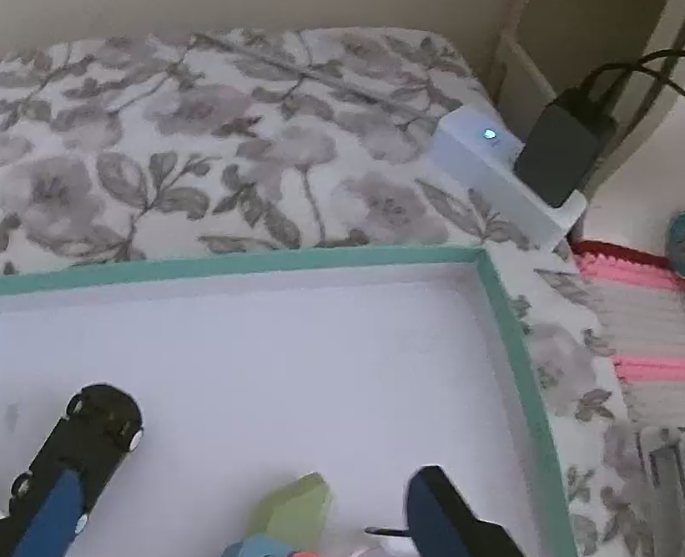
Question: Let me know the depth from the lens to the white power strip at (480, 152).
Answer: 33.0 cm

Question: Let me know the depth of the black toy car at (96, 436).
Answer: 18.6 cm

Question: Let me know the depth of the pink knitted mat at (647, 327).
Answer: 33.2 cm

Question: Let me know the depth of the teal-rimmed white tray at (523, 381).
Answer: 24.6 cm

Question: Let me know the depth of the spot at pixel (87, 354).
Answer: 22.8 cm

